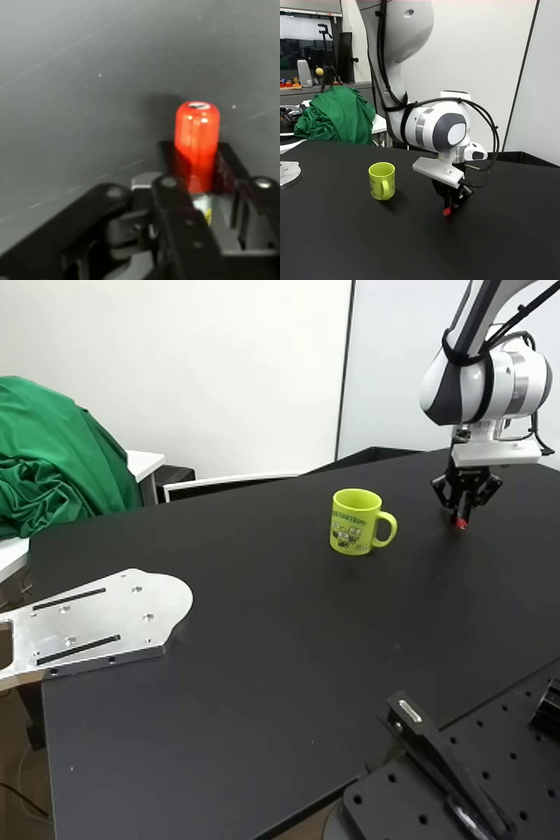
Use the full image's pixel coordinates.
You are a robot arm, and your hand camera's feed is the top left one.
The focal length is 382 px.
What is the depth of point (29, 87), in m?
0.180
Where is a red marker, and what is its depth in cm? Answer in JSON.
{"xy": [196, 134], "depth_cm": 15.3}
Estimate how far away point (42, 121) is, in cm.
18.5
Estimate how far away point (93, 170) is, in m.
0.192
